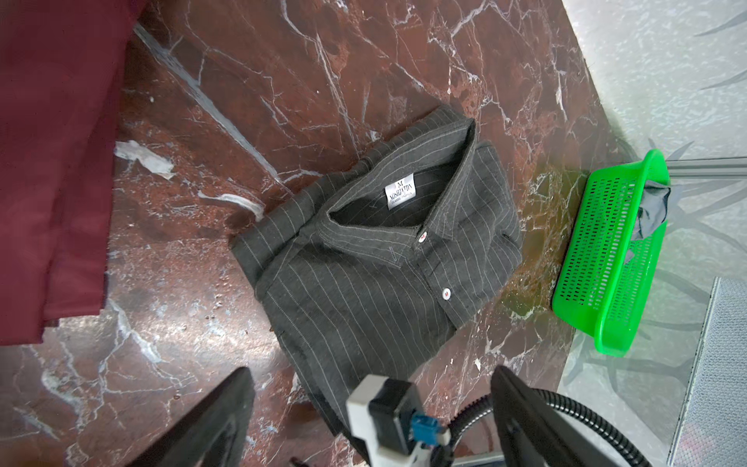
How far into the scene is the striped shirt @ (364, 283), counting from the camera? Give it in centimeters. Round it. The striped shirt @ (364, 283) sits about 24 cm away.
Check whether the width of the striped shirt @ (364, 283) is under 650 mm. Yes
